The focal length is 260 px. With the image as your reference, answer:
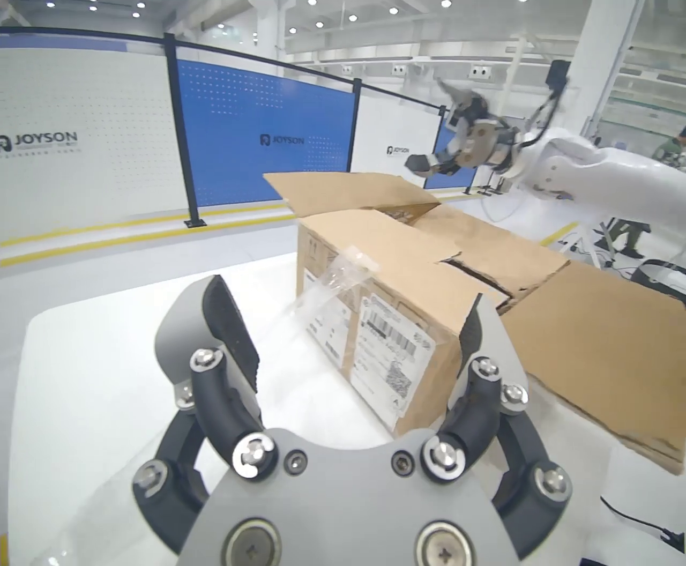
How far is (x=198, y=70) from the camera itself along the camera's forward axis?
59.98 inches

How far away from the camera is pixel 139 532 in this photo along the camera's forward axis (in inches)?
7.08

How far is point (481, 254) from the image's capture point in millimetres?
373

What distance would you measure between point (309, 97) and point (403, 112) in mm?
1124

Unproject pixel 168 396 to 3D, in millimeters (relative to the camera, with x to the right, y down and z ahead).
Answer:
(-201, 125, 274)

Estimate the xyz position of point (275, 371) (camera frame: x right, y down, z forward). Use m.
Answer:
(-0.092, 0.111, 0.320)

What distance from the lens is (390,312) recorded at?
224 mm

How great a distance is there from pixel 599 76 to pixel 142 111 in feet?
23.620

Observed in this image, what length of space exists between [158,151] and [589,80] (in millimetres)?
7169

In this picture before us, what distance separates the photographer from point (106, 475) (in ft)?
0.675

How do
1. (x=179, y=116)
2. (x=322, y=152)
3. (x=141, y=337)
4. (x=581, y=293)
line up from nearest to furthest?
(x=581, y=293) → (x=141, y=337) → (x=179, y=116) → (x=322, y=152)

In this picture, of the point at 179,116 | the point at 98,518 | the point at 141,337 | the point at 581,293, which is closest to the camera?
the point at 98,518

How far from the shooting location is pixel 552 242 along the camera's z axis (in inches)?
114.70

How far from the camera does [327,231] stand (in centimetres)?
29.2

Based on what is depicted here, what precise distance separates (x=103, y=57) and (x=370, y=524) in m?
2.196

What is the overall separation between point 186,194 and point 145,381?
6.533 ft

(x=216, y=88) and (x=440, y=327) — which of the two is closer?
(x=440, y=327)

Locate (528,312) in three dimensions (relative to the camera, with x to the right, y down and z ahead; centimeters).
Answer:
(15.3, 2.5, 21.5)

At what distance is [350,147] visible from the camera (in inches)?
96.77

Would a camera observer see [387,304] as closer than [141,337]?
Yes

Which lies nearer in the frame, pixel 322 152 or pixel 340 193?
pixel 340 193

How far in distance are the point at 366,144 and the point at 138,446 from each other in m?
2.838

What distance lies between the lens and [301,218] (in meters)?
0.316
